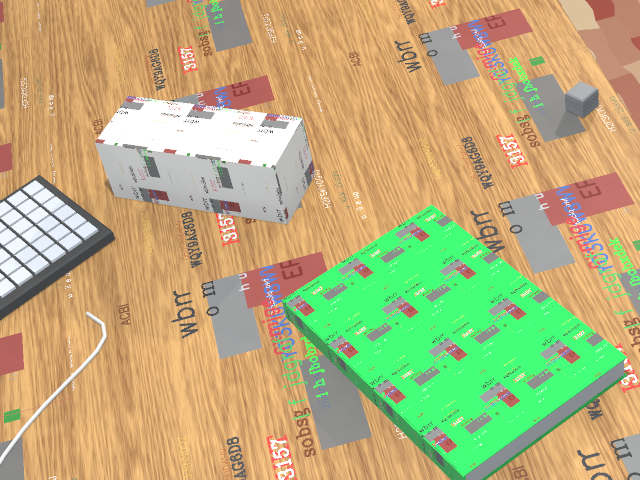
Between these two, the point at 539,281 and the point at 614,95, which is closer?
the point at 539,281

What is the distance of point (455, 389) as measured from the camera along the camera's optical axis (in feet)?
3.35

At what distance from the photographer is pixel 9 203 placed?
1286mm

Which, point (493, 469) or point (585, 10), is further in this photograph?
point (585, 10)

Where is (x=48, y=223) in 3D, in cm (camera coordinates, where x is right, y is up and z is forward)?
(-26.1, 1.6, 125.0)

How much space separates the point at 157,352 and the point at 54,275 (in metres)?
0.15

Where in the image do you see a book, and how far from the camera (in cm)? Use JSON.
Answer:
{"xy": [454, 344], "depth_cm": 105.2}

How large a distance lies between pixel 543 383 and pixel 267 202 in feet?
1.09

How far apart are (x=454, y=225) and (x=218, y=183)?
8.93 inches

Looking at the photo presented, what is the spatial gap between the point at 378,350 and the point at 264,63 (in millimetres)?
456

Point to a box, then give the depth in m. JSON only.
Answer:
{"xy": [207, 158], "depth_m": 1.193}

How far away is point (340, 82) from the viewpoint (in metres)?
1.36

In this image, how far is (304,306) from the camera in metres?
1.11

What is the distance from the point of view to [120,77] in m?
1.43

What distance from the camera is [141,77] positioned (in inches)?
56.01

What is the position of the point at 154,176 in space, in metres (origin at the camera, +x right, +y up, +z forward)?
(-0.158, 0.061, 1.241)

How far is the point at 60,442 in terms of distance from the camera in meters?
1.08

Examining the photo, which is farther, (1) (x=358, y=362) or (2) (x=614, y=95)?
(2) (x=614, y=95)

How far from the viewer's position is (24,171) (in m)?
1.34
